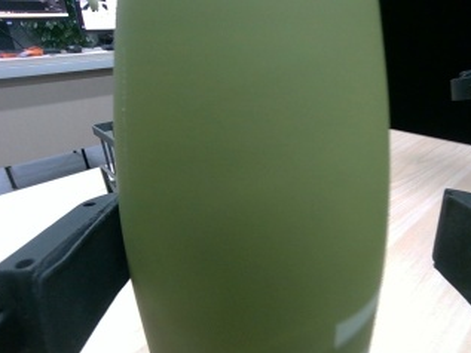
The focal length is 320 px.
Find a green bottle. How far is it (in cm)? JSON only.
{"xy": [251, 178], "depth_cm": 5.2}
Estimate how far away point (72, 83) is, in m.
1.408
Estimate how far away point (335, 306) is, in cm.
6.5
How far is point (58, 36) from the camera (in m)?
3.232
